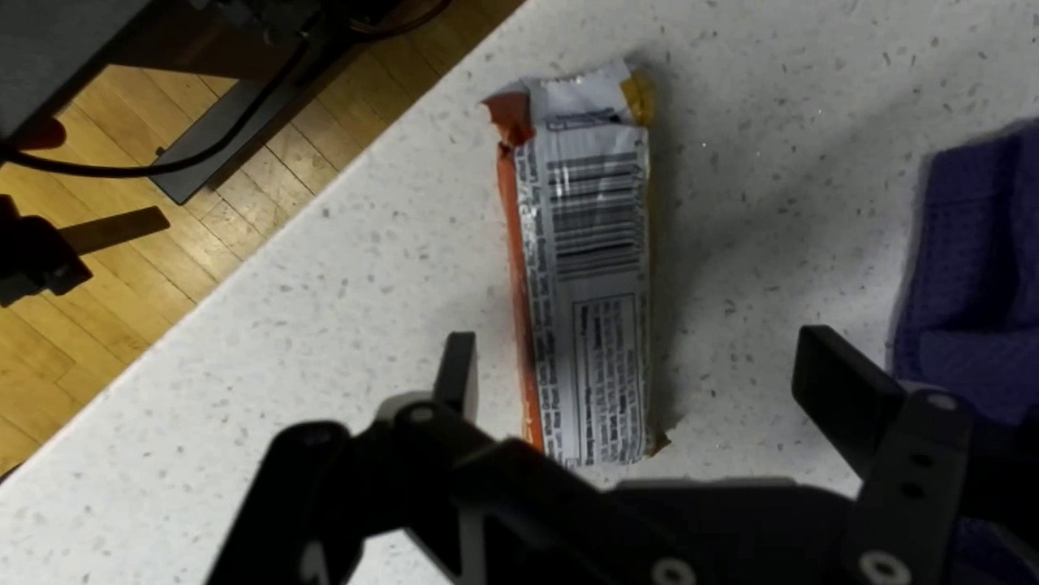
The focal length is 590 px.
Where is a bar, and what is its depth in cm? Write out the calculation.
Position in the image: (592, 283)
Edge pixels: (566, 76), (613, 465)
Span in pixels = √((613 − 566)² + (465 − 76)²) = 392 px
Actual span ≈ 11.3 cm
Distance = focal length × actual span / span in pixels = 590 × 11.3 / 392 = 17.0 cm
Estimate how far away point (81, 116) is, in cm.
95.6
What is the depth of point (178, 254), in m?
1.034
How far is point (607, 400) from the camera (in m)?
0.169
